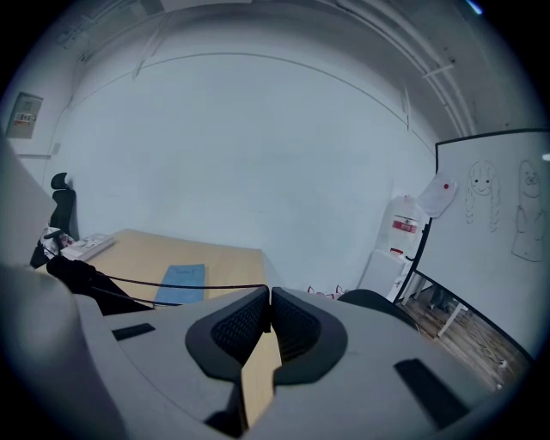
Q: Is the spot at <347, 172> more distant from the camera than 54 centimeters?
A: Yes.
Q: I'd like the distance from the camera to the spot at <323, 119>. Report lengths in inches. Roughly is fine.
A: Looks like 26 inches.
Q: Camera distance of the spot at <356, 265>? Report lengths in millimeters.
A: Somewhere near 926 millimeters.
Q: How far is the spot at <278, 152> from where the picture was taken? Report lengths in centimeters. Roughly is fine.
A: About 67 centimeters from the camera.
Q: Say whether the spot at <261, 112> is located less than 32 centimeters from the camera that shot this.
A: No.
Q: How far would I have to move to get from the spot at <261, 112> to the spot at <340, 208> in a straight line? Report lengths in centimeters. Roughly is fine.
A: That's roughly 77 centimeters.
